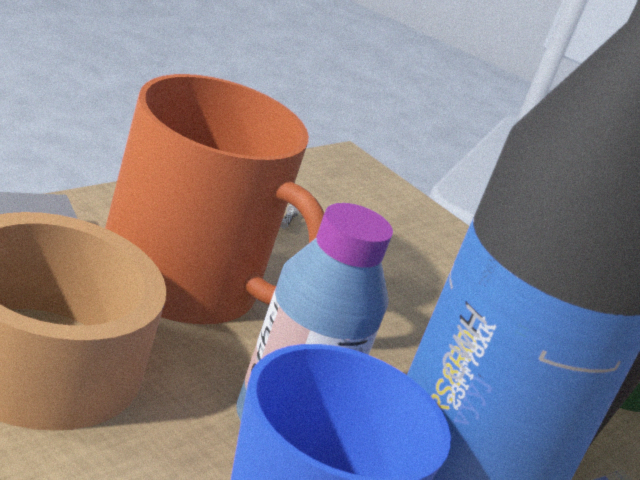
* **distance from camera to the mug located at (210, 191):** 57.1 cm
* **distance between the mug located at (210, 191) and pixel (335, 472):** 20.3 cm
* **deeper of pixel (483, 336) and pixel (607, 25):** pixel (607, 25)
* **more remote of pixel (335, 472) and pixel (35, 100):** pixel (35, 100)
* **shallower of pixel (400, 351) and pixel (198, 468):** pixel (198, 468)
* **distance between pixel (500, 145) and pixel (483, 336):** 135.8 cm
